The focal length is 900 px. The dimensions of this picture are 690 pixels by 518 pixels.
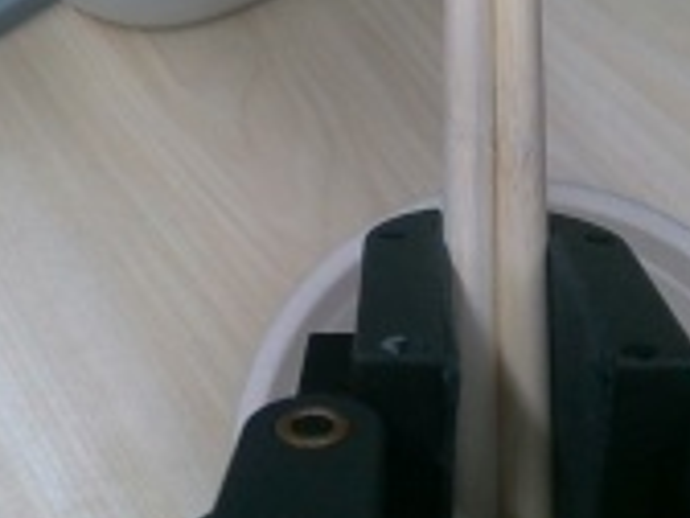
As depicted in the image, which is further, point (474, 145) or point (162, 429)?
point (162, 429)

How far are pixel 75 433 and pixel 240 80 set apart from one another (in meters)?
0.113

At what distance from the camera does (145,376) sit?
9.65 inches

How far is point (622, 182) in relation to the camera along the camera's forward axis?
0.850 ft

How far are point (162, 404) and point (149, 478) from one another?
0.063 ft

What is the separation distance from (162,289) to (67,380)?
0.112 feet

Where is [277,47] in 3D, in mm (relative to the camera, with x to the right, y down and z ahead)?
(-21, -67, 280)

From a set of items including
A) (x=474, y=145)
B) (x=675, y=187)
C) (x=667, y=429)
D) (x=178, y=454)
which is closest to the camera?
(x=667, y=429)

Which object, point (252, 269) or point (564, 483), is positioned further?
point (252, 269)

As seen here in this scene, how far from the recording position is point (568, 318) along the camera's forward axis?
0.278ft

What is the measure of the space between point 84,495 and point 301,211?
0.095 meters

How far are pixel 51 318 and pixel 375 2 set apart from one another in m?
0.138

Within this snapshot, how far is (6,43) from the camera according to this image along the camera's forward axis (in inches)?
11.19

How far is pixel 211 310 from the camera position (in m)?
0.251

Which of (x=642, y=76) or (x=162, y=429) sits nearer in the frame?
(x=162, y=429)

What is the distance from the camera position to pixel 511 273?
0.302ft

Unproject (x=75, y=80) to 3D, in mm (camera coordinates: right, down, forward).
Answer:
(-83, -55, 279)

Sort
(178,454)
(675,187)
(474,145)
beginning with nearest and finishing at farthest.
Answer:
(474,145)
(178,454)
(675,187)

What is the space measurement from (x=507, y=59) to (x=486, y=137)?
10 mm

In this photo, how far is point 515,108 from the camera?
0.096 meters

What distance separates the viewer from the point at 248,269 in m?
0.254

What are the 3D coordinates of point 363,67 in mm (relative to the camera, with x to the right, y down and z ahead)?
(6, -60, 276)

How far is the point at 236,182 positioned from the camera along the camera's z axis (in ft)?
0.866
